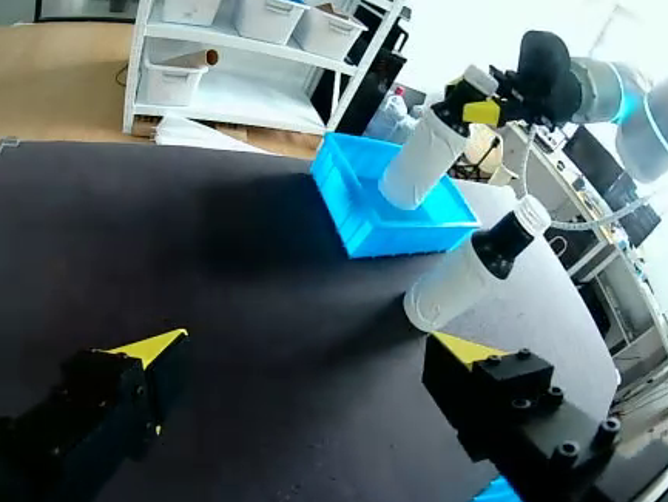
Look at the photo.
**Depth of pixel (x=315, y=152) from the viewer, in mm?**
1889 mm

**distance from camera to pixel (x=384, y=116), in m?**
2.014 m

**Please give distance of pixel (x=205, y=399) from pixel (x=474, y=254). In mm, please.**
283 mm

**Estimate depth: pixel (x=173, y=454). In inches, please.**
7.5 in

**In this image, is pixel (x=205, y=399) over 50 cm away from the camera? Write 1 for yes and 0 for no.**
0

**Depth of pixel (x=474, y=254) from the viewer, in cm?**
31.1 cm

